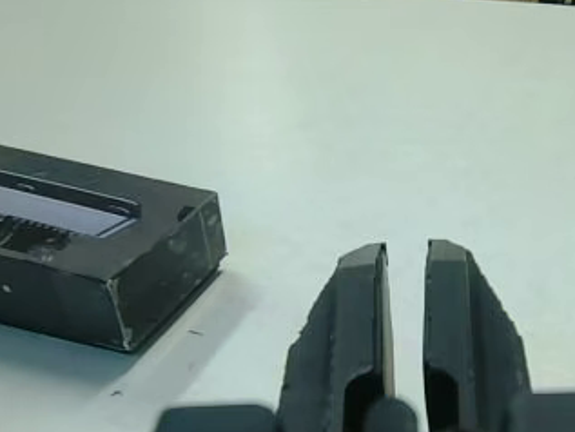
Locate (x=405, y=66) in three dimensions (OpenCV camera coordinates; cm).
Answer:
(8.8, -11.2, 40.8)

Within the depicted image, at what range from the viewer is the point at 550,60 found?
15.62 inches

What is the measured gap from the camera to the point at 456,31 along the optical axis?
0.488m

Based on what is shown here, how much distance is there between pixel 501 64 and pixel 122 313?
34.3 cm

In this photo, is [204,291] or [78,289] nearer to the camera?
[78,289]

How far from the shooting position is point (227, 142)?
31.2cm

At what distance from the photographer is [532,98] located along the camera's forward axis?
33.3cm

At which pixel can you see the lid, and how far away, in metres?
[19, 191], 0.207 metres

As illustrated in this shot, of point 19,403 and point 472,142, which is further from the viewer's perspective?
point 472,142

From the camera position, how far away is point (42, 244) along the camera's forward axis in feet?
0.588

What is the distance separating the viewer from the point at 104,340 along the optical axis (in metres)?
0.175

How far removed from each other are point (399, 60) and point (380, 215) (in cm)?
22.6

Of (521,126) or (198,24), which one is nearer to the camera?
(521,126)

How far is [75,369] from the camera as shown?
17.3cm

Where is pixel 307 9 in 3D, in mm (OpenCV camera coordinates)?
(23, -206, 579)

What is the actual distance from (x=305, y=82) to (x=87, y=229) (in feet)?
0.786

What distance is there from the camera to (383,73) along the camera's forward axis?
397mm

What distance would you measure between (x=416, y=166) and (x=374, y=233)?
6.5 centimetres
